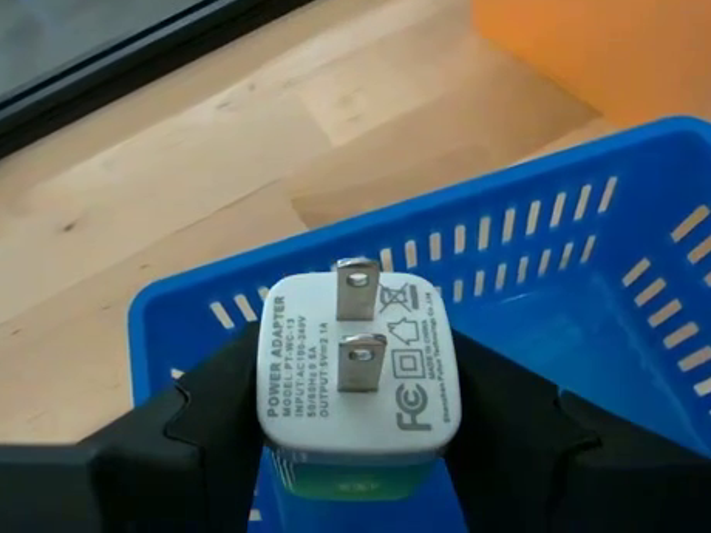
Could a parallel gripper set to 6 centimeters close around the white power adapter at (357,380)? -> Yes.
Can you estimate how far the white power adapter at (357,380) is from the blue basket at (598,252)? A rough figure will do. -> 11 centimeters.
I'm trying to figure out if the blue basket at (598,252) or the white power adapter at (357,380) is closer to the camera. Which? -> The white power adapter.
